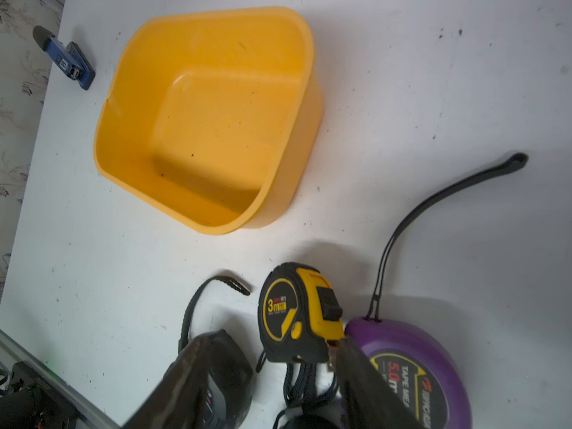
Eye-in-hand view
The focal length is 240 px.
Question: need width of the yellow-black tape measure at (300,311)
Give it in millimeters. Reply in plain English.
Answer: Width-wise, the yellow-black tape measure at (300,311) comes in at 56 mm.

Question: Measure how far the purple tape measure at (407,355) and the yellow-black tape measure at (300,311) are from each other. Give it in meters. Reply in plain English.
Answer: Measured point to point, the purple tape measure at (407,355) and the yellow-black tape measure at (300,311) are 0.062 m apart.

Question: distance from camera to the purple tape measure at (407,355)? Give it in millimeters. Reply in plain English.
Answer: From the lens, the purple tape measure at (407,355) is about 134 mm away.

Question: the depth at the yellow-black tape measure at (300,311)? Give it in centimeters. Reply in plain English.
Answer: Along the camera's viewing axis, the yellow-black tape measure at (300,311) is 14.6 cm out.

